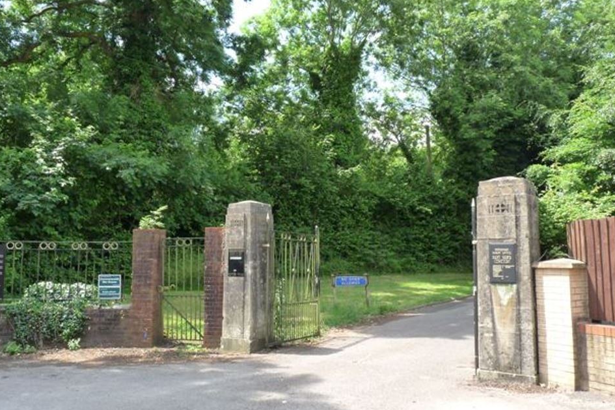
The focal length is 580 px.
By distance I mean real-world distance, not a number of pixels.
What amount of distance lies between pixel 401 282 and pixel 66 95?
49.9 ft

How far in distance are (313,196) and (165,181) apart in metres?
11.0

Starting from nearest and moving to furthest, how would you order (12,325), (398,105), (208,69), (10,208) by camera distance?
(12,325)
(10,208)
(208,69)
(398,105)

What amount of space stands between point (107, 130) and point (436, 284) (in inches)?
563

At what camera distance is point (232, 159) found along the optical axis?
27659 mm

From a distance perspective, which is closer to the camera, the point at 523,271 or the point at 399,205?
the point at 523,271

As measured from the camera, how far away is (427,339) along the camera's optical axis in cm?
1151

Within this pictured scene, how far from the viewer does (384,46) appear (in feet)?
108

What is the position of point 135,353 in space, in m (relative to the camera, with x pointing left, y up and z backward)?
(3.00, -2.59, -10.01)

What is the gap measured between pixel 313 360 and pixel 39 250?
5.49 m

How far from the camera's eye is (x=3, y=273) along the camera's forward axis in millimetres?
10609

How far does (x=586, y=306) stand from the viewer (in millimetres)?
7417

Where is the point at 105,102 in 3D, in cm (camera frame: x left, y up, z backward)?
(663, 337, -1884)

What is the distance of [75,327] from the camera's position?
10510 mm

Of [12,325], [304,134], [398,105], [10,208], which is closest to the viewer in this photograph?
[12,325]

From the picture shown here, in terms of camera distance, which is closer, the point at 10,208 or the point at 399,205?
the point at 10,208

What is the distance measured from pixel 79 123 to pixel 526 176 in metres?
18.6

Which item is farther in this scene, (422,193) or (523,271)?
(422,193)

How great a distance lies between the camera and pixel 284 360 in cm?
942

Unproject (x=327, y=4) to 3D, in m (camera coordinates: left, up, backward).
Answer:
(-1.11, 11.03, -31.57)

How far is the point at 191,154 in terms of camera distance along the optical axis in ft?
64.7

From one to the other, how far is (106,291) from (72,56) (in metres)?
15.0

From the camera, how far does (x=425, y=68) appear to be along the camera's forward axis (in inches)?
1245
